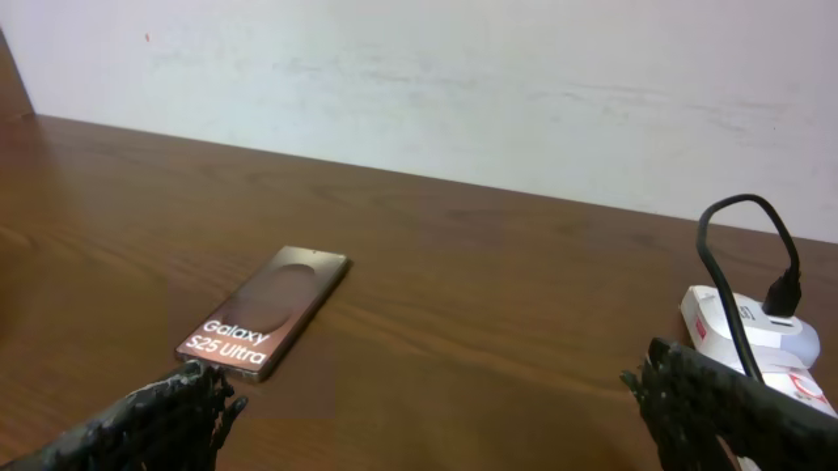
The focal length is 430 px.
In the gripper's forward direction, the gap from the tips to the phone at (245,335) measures 7.7 inches.
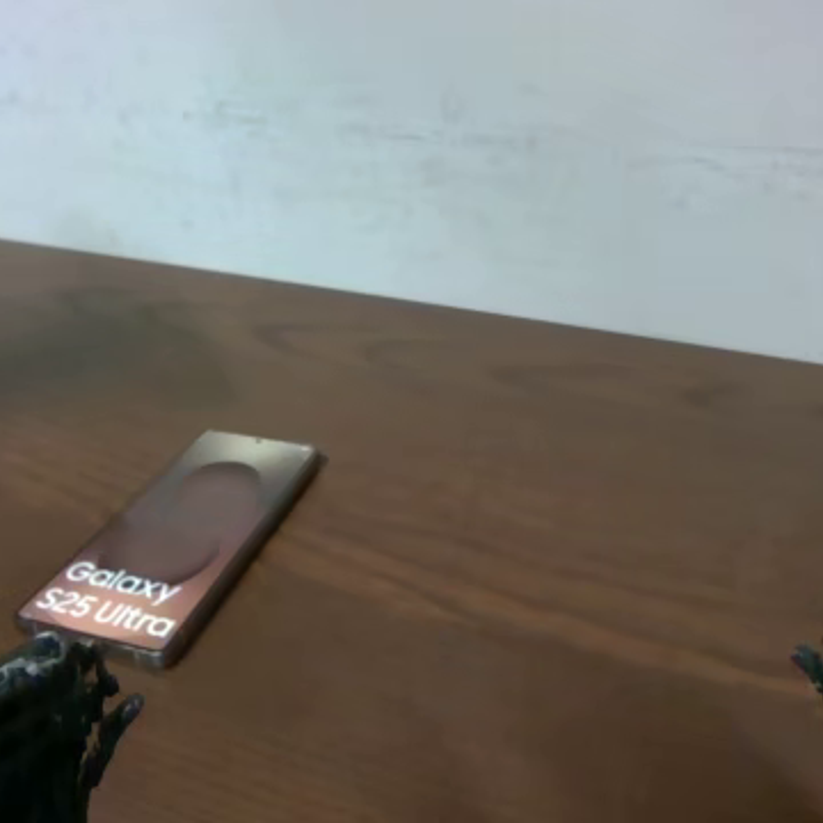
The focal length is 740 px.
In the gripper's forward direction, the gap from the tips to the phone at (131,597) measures 7.4 inches.
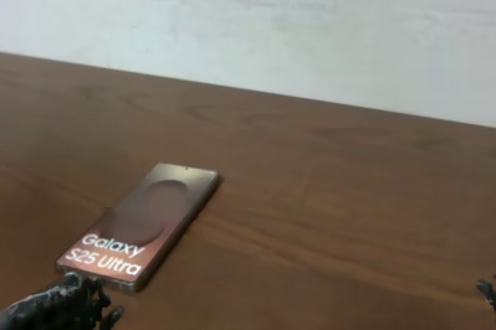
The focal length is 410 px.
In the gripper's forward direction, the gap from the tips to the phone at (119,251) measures 7.5 inches.
